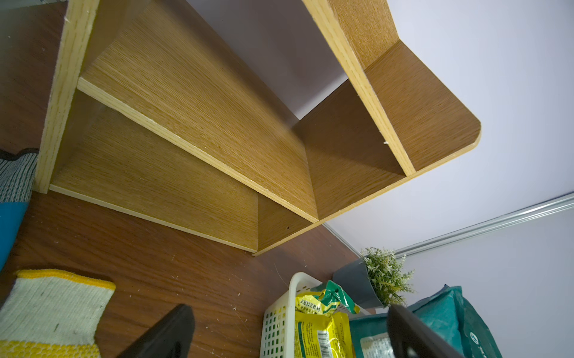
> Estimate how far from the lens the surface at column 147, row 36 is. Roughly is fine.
Roughly 9 inches.
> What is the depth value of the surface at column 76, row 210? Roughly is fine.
Roughly 10 inches.
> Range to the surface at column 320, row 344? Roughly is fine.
Roughly 11 inches.
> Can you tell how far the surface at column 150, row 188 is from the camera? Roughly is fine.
Roughly 12 inches.
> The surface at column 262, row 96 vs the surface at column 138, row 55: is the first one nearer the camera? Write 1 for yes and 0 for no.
0
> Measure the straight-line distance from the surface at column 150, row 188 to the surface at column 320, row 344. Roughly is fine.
Roughly 13 inches.
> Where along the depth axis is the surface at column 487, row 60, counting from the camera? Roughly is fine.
Roughly 17 inches.
